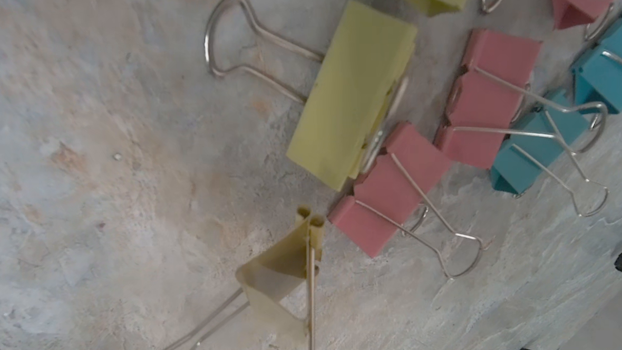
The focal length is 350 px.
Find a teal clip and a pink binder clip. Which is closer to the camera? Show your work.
Teal clip: at (605, 81), depth ≈ 18.6 cm
Pink binder clip: at (499, 57), depth ≈ 14.5 cm
Comparison: 14.5 < 18.6
Closer: pink binder clip
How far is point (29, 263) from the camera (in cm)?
10.8
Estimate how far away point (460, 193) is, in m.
0.198
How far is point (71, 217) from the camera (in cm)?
10.7
